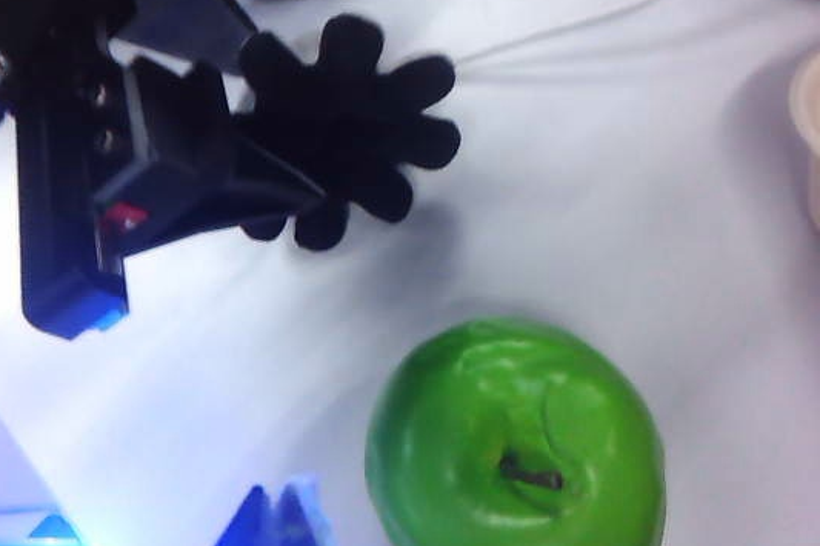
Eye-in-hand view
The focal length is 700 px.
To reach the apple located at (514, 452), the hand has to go right.
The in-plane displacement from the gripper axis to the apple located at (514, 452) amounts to 0.053 m right and 0.062 m down.
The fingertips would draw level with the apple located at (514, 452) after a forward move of 0.060 m.
